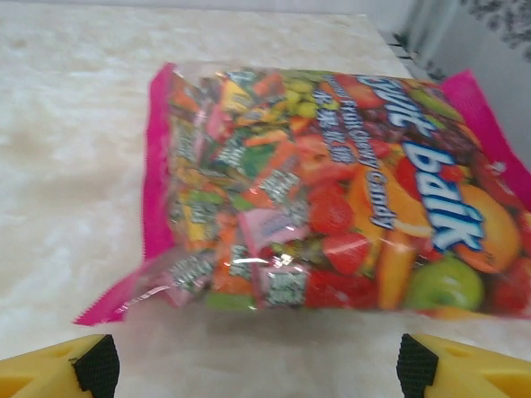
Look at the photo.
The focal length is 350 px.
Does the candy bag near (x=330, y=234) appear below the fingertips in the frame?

No.

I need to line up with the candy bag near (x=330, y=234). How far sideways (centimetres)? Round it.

Right: 3 centimetres.

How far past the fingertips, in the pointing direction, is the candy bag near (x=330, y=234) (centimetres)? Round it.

Around 8 centimetres.

